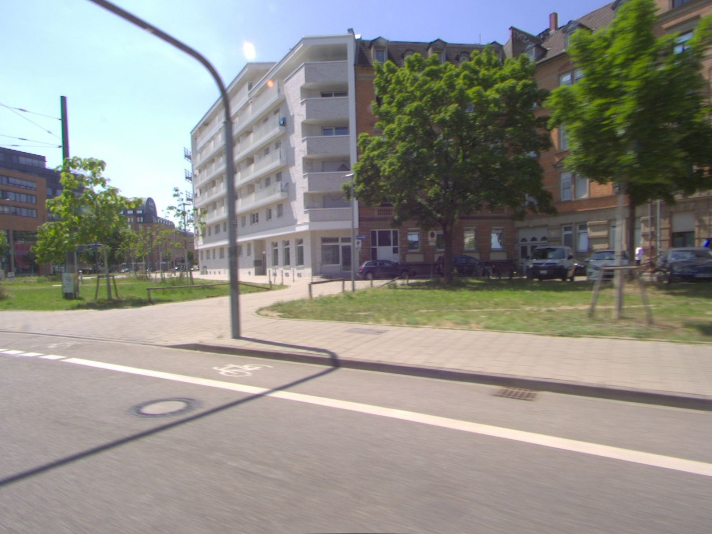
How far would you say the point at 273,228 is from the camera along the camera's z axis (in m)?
41.6

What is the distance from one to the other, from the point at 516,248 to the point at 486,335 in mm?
30625

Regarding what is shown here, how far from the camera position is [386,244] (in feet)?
117

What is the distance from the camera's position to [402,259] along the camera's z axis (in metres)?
35.7

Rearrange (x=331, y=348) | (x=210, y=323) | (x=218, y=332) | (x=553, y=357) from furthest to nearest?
1. (x=210, y=323)
2. (x=218, y=332)
3. (x=331, y=348)
4. (x=553, y=357)

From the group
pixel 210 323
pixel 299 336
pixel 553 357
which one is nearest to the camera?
pixel 553 357

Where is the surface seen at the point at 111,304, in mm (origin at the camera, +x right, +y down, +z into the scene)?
(-9549, 1413, 17049)

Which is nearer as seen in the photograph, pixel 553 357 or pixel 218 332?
pixel 553 357

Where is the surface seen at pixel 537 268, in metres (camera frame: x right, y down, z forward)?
(8.28, 0.06, 19.94)

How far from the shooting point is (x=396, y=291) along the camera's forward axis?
58.3ft

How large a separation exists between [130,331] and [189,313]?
258 centimetres

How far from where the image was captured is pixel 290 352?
7.59 m

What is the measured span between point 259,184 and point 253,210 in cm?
328

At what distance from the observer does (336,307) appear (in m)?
13.3

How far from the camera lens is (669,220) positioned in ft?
90.0

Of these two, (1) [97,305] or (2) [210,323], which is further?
(1) [97,305]

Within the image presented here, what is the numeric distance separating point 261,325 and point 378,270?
70.1 ft

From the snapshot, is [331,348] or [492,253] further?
[492,253]

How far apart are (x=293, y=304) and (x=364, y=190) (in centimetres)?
870

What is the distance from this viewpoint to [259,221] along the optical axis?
44613mm

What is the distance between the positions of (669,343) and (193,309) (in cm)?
1270

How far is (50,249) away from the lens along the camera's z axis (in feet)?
165

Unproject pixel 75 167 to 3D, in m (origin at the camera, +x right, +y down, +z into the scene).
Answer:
(-11.66, -3.98, 18.22)
